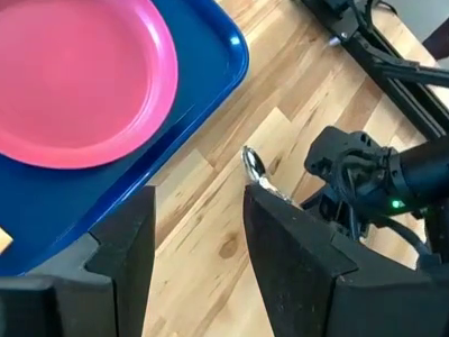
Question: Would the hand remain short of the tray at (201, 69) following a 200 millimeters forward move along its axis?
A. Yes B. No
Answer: A. Yes

